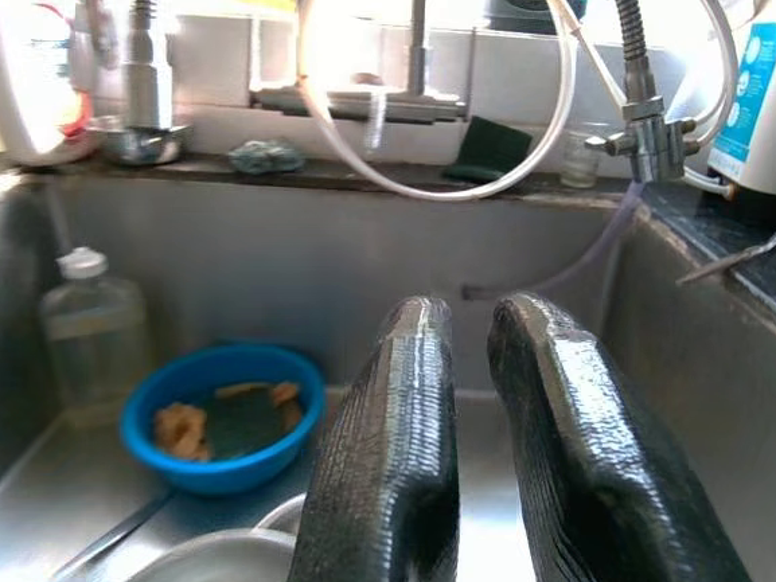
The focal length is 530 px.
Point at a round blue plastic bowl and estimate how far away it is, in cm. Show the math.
Position in the image: (207, 370)
Edges: (171, 483), (273, 346)
Size in pixels = √((273 − 171)² + (483 − 346)²) = 171 px
Real size ≈ 14.9 cm
Distance = focal length × real size ÷ size in pixels = 530 × 14.9 ÷ 171 = 46.2 cm
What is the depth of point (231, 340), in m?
0.525
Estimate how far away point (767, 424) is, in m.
0.287
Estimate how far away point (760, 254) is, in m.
0.355
